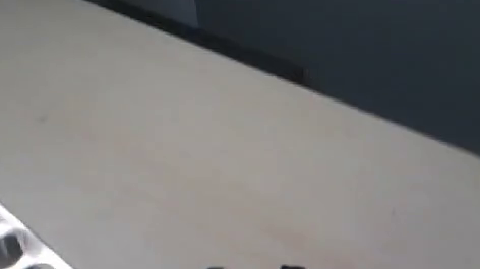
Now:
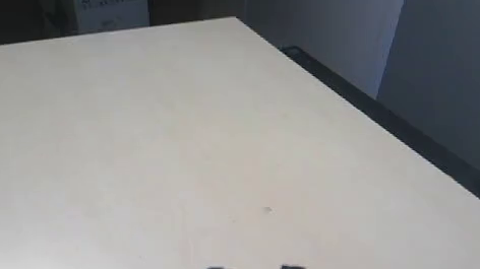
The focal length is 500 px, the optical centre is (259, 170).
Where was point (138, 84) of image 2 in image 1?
out of view
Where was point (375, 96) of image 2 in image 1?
[196, 29]
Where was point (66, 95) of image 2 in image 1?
out of view
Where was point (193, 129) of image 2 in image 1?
out of view
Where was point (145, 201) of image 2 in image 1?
out of view
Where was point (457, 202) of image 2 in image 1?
[219, 72]
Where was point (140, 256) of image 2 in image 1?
out of view
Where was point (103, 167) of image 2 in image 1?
out of view
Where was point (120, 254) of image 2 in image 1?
out of view
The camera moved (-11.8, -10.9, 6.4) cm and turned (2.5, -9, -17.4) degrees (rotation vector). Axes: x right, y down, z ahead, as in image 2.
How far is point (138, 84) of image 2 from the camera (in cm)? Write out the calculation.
In image 1: out of view, so can't triangulate
Depth by eye ≈ 59.6 cm
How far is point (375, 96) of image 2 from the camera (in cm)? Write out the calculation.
In image 1: (196, 29)
Lens distortion: small
Corrected for the turn = (196, 29) rotated by (-2.5, 9, 17.4) degrees = (315, 52)
Shift in x = 315 − 375 = -60 px
Pixels from centre = 315 − 259 = 56 px
Depth = (focal length × move right − pixels from centre × move ahead) / shift = (500 × (-11.8) − 56 × 6.4) / (-60) = (-5900 − 358.4) / (-60) = -6258.4 / (-60) = 104.3 cm
